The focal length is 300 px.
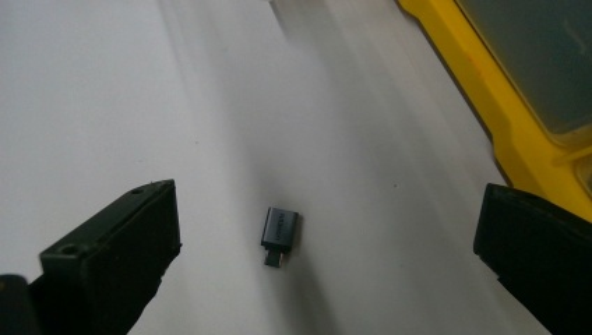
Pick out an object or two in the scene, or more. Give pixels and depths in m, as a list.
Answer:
- adapter [279,231]: 0.141 m

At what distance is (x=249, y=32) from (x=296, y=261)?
133mm

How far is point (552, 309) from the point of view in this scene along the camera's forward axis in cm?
6.9

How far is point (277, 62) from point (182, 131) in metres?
0.066

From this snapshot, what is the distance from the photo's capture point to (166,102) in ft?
0.554

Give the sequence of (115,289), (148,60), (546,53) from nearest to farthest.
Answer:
(115,289) → (546,53) → (148,60)

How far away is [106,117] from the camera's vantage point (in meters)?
0.167

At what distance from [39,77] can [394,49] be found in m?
0.207

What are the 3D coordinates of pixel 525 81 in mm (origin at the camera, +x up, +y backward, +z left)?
(38, -134, -103)

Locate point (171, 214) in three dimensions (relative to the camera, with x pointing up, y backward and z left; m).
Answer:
(-0.013, -0.084, 0.035)

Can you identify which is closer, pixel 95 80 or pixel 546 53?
pixel 546 53

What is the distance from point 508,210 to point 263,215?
0.335 feet

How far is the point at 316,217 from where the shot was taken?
0.489 feet

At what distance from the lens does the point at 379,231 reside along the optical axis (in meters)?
0.146

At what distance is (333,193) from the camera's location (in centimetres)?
15.2

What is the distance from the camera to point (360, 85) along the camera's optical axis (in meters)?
0.168

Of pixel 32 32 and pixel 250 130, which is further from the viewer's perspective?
pixel 32 32

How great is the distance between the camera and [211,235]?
5.82 inches
